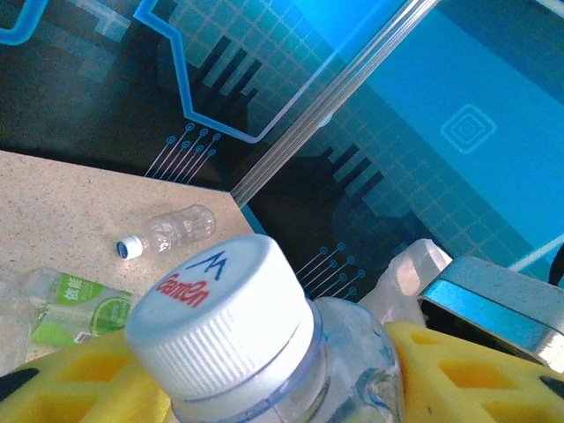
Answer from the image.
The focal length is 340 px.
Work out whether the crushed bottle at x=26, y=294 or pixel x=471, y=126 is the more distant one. pixel x=471, y=126
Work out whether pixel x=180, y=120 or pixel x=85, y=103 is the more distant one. pixel x=180, y=120
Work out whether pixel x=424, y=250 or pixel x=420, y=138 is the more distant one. pixel x=420, y=138
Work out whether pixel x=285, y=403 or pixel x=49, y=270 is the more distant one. pixel x=49, y=270
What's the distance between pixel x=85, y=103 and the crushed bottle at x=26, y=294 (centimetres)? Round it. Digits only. 30
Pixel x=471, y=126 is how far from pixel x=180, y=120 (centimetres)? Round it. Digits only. 54
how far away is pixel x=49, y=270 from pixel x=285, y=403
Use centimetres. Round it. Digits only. 36
